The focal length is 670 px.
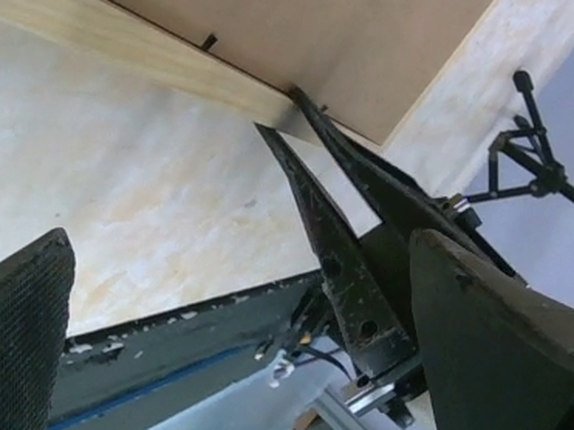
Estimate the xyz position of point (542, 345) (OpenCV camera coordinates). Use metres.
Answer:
(0.032, 0.016, 0.089)

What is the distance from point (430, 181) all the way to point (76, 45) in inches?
21.37

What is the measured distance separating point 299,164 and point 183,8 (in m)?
0.097

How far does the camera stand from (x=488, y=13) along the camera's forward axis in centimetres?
45.8

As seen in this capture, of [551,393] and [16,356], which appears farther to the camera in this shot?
[16,356]

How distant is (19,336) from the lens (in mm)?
109

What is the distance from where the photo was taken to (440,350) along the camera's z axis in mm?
129

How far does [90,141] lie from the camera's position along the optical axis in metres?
0.230

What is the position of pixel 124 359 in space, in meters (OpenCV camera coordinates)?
(-0.093, 0.082, 0.382)

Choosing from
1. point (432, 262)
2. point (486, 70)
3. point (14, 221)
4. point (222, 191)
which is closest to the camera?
point (432, 262)

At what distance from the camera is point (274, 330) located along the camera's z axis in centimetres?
57.6

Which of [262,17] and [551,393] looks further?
[262,17]

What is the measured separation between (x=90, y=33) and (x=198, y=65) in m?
0.056

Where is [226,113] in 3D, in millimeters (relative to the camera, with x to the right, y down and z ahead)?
(-27, -44, 289)

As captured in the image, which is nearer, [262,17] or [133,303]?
[262,17]

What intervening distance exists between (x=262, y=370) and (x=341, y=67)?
1.234 feet

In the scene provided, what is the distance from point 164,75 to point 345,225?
9.8 cm

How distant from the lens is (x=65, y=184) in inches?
9.26

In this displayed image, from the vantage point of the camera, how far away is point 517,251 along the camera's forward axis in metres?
0.891

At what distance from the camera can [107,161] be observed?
24.5cm

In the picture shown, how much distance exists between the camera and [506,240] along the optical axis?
2.943 ft

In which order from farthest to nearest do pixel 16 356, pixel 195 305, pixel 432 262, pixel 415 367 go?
pixel 195 305 > pixel 415 367 > pixel 432 262 > pixel 16 356

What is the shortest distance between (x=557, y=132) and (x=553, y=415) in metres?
0.844
